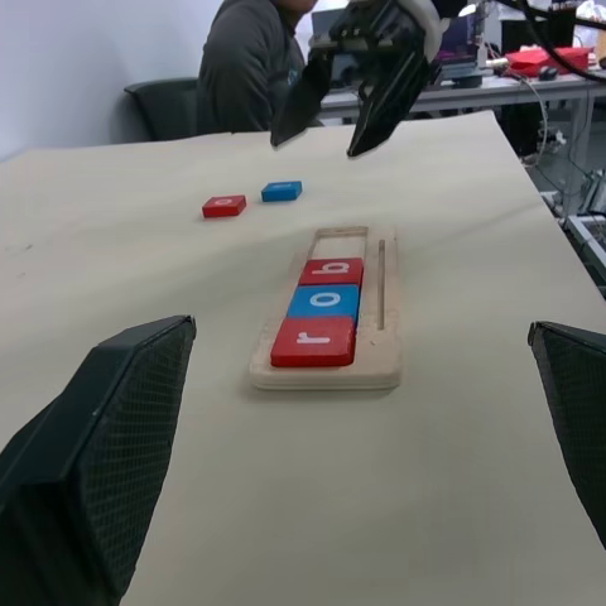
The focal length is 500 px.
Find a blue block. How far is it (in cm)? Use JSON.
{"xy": [280, 190], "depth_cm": 43.2}
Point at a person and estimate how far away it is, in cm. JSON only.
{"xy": [246, 65], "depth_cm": 98.3}
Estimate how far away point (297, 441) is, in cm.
18.0
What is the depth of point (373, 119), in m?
0.31
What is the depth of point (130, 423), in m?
0.07
